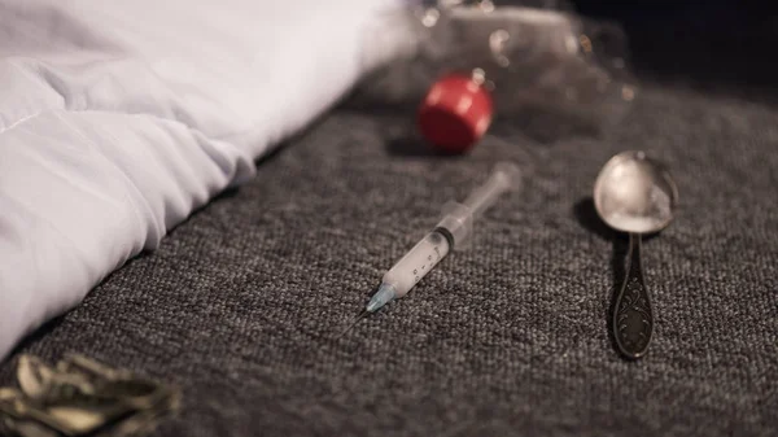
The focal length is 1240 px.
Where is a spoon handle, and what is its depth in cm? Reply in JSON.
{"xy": [633, 306], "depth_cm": 42.1}
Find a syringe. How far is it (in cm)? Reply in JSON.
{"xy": [441, 239], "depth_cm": 44.4}
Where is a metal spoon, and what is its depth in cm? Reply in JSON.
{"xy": [636, 215], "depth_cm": 46.3}
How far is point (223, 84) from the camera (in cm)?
46.3
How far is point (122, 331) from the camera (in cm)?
40.5
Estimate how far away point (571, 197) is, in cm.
48.6
